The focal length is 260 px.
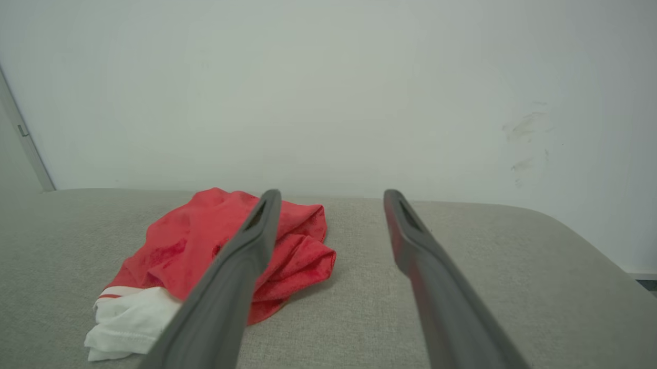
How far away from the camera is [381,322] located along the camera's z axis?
0.242 metres

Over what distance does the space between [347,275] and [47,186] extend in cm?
108.6

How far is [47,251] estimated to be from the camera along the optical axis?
0.335 metres

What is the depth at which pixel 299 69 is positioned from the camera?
0.575m

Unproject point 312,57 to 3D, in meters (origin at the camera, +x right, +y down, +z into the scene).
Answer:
(-0.034, -0.282, 0.562)

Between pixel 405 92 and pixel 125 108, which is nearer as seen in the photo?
pixel 405 92

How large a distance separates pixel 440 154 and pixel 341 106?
264 millimetres

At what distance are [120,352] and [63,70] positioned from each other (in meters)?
0.828

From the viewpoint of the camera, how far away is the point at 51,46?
62.5 cm

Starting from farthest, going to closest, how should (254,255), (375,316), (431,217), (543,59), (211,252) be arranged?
(543,59)
(431,217)
(375,316)
(211,252)
(254,255)

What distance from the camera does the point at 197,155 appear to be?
69.6cm

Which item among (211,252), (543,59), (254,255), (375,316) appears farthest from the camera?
(543,59)

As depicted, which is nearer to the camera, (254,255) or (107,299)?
(254,255)

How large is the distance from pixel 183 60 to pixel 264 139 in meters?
0.264

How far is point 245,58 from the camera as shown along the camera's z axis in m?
0.580

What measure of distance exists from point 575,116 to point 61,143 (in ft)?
4.524

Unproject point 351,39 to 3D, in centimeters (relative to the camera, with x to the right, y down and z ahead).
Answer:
(4.9, -31.0, 53.8)

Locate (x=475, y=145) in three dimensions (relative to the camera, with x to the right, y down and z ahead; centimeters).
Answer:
(34.5, -9.2, 59.2)

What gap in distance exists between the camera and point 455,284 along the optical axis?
65 millimetres

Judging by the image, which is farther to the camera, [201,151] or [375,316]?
[201,151]

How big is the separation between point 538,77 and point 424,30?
26.3cm

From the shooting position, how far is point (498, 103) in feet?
1.807

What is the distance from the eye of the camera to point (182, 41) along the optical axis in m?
0.583
